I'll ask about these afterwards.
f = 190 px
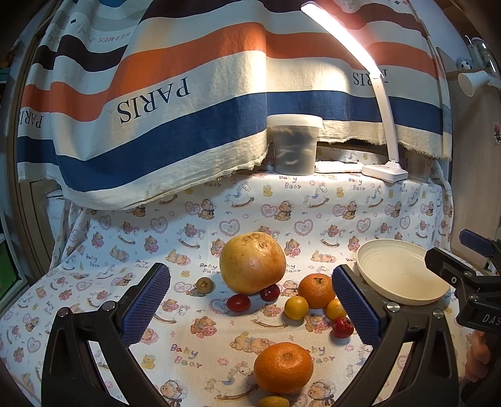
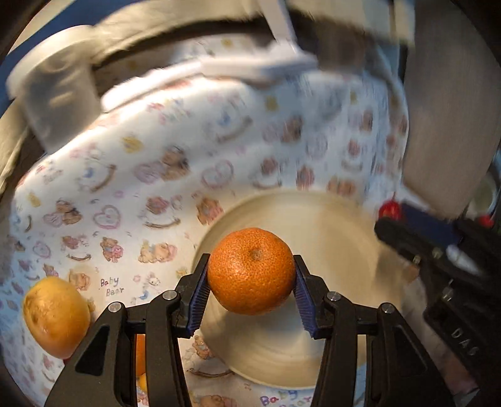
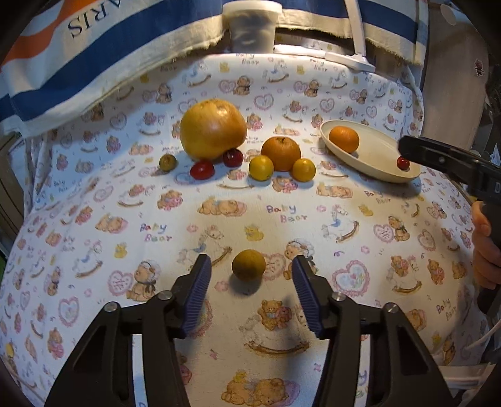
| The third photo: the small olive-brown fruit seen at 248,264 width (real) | 0.023 m |
